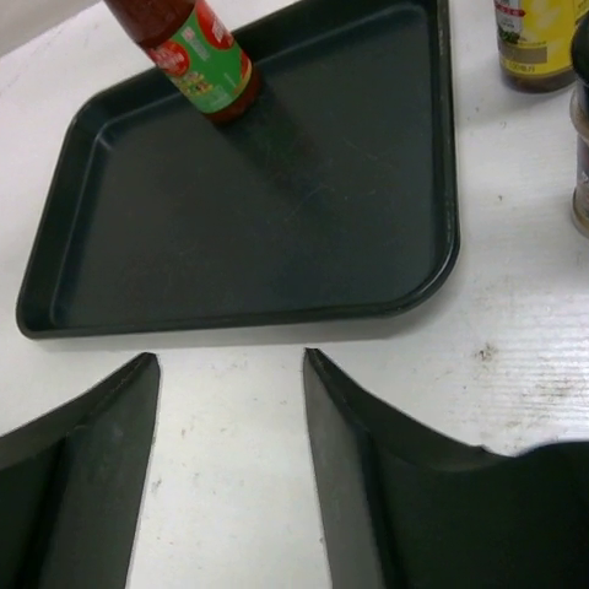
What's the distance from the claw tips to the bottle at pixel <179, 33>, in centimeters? Close to 24 centimeters.
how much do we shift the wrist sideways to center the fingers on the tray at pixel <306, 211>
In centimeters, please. Close to 4 centimeters right.
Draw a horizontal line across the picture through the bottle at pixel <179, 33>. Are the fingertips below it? Yes.
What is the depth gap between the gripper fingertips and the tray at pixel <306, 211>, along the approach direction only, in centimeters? Approximately 16 centimeters.
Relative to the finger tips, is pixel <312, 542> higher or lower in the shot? In the shot, pixel <312, 542> appears lower than the finger tips.
